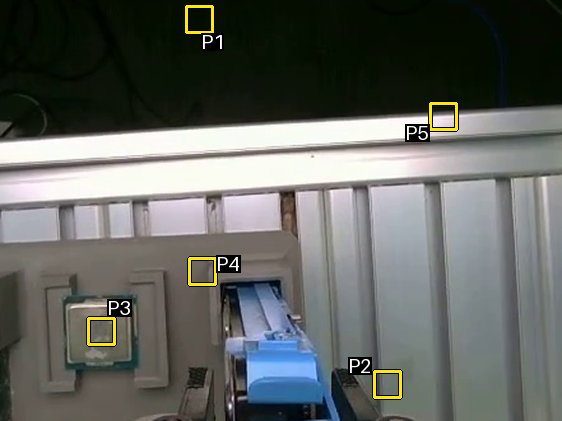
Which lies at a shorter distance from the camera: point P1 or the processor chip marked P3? processor chip marked P3
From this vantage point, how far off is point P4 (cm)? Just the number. 26.3
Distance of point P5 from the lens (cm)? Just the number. 27.8
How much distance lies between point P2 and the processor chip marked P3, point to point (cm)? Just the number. 15.6
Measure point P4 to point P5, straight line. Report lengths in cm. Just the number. 15.4
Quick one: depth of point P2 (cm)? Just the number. 28.2
